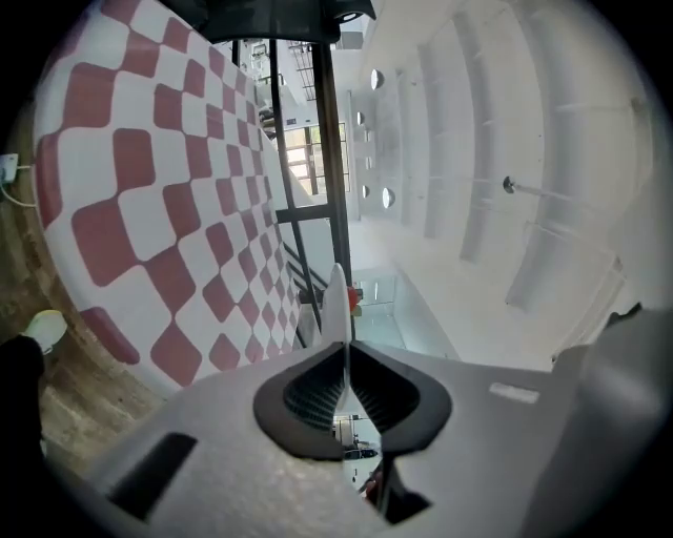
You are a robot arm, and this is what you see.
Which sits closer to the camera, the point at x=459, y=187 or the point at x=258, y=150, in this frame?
the point at x=258, y=150

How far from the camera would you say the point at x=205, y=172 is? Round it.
25 cm

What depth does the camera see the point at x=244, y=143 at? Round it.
38 cm

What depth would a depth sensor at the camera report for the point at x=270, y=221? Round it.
58 cm

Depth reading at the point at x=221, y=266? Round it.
30 cm

